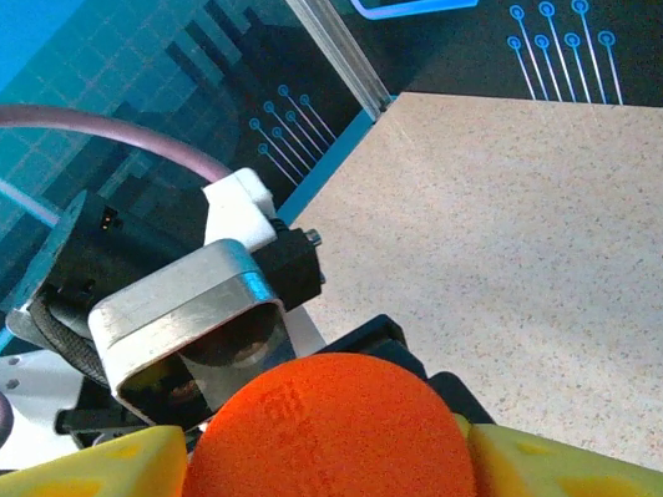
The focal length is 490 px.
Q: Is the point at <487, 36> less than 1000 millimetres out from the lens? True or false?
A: true
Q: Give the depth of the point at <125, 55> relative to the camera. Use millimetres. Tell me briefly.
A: The point at <125, 55> sits about 667 millimetres away.
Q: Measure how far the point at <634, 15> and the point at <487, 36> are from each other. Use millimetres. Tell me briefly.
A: My estimate is 176 millimetres.
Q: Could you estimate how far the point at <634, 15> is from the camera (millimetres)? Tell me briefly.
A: About 464 millimetres from the camera.
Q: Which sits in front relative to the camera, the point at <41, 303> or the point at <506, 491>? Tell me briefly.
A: The nearer one is the point at <506, 491>.
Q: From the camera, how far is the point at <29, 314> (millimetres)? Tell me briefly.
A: Approximately 180 millimetres.
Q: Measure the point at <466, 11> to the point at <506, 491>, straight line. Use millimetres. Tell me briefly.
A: About 633 millimetres, straight-line.
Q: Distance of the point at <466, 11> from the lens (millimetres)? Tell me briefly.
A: Depth: 602 millimetres.
